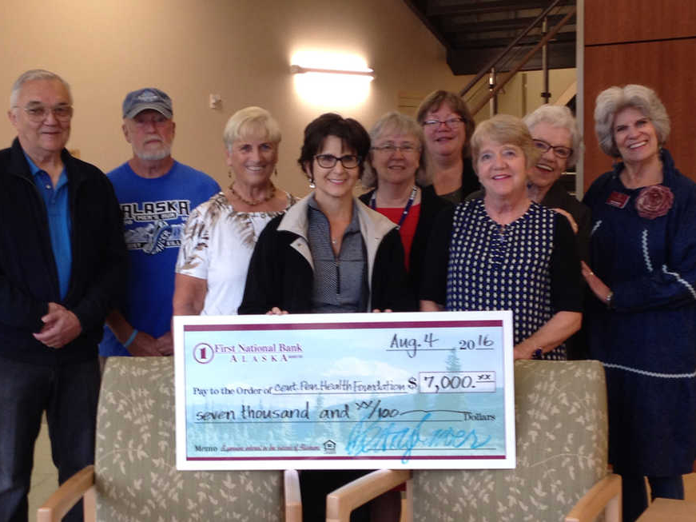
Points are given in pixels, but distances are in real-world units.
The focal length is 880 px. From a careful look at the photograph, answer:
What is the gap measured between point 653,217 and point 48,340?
6.22ft

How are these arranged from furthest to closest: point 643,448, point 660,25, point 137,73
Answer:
point 137,73 → point 660,25 → point 643,448

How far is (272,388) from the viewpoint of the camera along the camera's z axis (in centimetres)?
219

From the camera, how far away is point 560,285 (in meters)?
2.42

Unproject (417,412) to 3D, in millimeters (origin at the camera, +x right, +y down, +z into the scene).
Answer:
(171, 375, 2170)

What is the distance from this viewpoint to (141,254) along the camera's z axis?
309 cm

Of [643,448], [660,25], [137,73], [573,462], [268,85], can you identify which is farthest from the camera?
[268,85]

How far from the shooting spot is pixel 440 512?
228 centimetres

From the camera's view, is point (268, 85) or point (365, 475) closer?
point (365, 475)

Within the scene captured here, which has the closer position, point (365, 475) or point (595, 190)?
point (365, 475)

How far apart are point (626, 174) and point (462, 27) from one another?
27.0 ft

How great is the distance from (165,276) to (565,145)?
1439mm

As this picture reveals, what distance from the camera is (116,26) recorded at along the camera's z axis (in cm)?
759

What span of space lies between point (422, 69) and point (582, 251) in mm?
8442

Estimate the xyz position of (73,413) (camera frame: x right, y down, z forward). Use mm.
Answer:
(-893, 496, 2847)

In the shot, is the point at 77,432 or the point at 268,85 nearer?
the point at 77,432

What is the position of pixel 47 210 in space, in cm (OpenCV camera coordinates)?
(-96, -16, 279)

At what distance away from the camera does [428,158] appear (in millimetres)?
3044

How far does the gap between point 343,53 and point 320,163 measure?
25.6ft

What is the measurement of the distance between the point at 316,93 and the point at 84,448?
7366mm

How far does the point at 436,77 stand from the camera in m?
11.0

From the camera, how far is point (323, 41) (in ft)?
32.2

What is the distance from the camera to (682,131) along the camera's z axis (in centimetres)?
549
